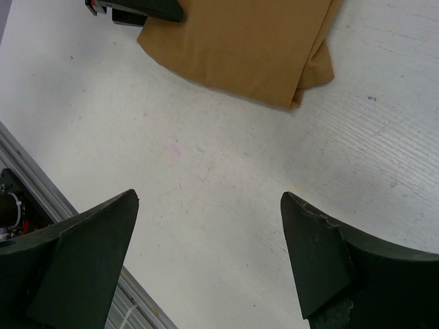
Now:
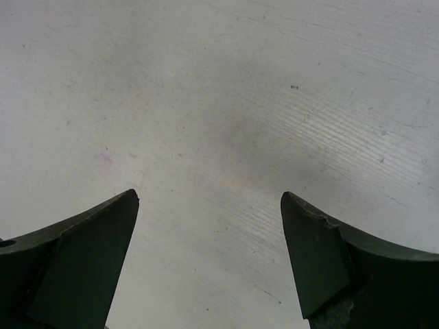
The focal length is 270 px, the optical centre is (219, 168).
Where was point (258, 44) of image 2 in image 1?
[338, 53]
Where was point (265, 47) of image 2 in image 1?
[345, 56]
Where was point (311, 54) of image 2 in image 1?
[394, 66]
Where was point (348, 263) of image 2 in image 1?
on the gripper
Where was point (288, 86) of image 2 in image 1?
[365, 97]
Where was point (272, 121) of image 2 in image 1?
[344, 130]
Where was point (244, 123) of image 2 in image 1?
[314, 130]
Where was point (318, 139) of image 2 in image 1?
[392, 153]
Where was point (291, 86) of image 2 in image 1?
[369, 97]
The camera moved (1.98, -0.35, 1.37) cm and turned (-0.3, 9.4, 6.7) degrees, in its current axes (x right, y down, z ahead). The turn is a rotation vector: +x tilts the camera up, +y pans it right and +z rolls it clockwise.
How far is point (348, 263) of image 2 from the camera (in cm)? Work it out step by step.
Same point in image 1: it moves with the camera, so can't triangulate
Estimated depth ≈ 7.3 cm
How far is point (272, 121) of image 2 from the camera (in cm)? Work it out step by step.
Same point in image 1: (344, 130)
Lens distortion: small
With the camera's turn undone = (344, 130) rotated by (0.3, -9.4, -6.7) degrees = (289, 120)
Parallax in x = 289 - 272 = 17 px
Pixels from centre = 289 - 219 = 70 px
Depth = (focal length × move right - pixels from centre × move ahead) / parallax = (270 × 1.98 - 70 × 1.37) / 17 = (534.6 - 95.9) / 17 = 438.7 / 17 = 25.8 cm
